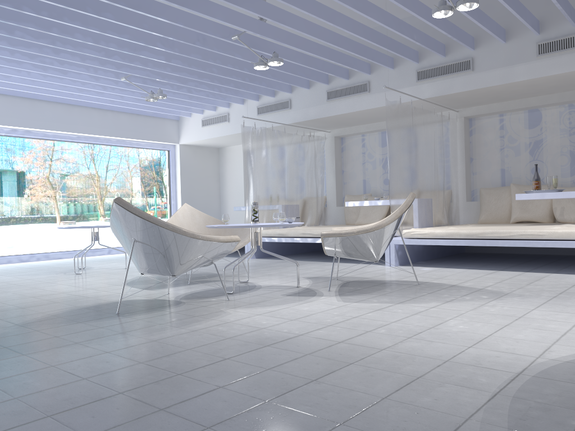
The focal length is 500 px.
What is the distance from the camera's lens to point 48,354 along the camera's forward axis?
2.28 m

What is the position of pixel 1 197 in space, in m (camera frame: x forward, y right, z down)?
(8.76, -5.02, -0.31)

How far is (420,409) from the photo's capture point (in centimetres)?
153

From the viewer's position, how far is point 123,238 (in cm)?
343

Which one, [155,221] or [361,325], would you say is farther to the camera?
[155,221]

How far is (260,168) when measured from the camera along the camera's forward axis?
281 inches

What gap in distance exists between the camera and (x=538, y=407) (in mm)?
1524

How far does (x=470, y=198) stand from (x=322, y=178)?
237cm

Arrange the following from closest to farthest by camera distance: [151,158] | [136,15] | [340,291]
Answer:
[340,291] < [136,15] < [151,158]

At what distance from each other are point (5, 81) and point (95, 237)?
2.51 m

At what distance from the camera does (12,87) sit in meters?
6.90

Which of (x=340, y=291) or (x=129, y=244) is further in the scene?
(x=340, y=291)

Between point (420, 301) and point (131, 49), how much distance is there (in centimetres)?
422

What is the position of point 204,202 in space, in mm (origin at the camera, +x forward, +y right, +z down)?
(9938, -1653, -263)

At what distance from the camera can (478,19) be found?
16.2ft

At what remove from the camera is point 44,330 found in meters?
2.79

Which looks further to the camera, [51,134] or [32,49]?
[51,134]

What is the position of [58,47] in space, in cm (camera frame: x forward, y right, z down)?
(531, -244, -179)

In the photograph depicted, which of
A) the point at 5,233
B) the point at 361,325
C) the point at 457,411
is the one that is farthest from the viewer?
the point at 5,233

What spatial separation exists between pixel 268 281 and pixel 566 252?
394cm

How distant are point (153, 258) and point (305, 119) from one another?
4.62m

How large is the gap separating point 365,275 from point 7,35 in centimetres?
422

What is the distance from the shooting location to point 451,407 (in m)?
1.54
